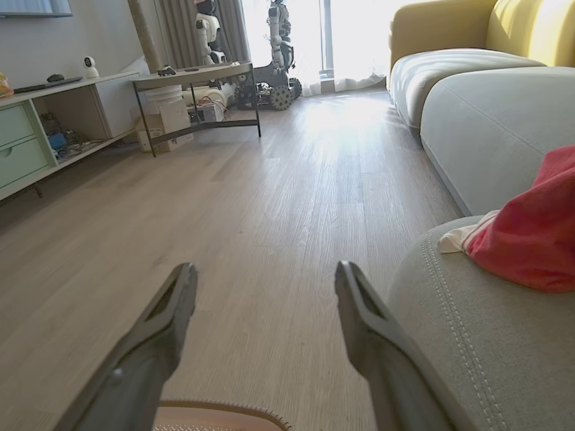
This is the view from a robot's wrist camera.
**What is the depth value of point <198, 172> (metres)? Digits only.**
1.898

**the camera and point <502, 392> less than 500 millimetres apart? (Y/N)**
Y

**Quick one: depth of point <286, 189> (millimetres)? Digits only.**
1548

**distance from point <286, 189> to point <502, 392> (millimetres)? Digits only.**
1309

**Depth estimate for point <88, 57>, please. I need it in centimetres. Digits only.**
233.4

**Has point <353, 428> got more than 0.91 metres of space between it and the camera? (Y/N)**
N

